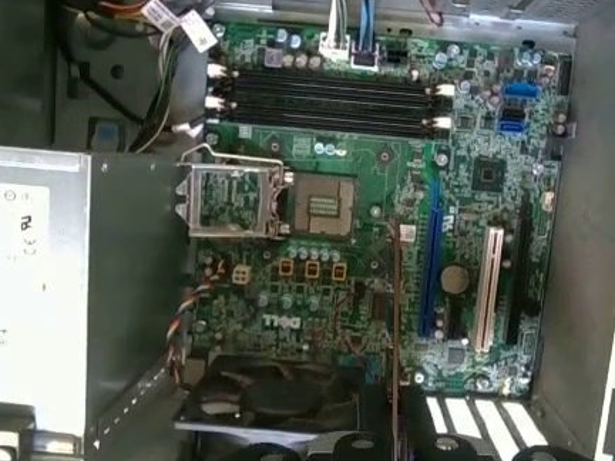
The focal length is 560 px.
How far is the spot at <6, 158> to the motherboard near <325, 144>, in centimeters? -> 19.3 centimeters.
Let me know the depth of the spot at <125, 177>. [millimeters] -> 289 millimeters.
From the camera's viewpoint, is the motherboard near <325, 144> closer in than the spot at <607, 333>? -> Nope.
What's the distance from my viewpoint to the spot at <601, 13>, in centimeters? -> 32.9 centimeters.
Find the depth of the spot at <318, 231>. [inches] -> 15.2 inches.
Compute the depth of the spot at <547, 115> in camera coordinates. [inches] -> 14.4 inches.
